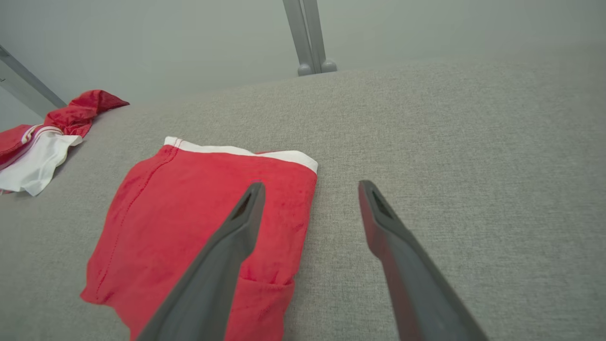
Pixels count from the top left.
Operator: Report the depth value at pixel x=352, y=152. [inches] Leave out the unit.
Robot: 9
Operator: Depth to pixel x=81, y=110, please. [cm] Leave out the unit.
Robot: 43
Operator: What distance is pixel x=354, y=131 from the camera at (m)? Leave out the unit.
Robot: 0.26
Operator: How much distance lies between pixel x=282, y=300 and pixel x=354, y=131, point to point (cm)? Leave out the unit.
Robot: 18
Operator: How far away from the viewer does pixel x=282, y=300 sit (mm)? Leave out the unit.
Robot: 151
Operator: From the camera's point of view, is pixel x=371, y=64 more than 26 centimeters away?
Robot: yes
